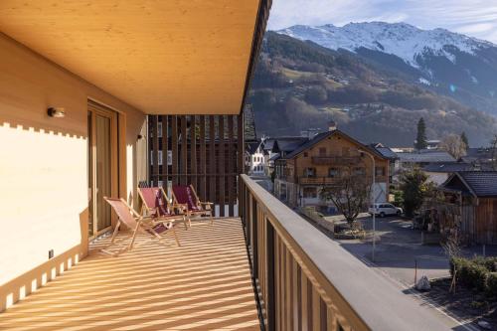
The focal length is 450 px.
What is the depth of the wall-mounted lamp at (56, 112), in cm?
427.0
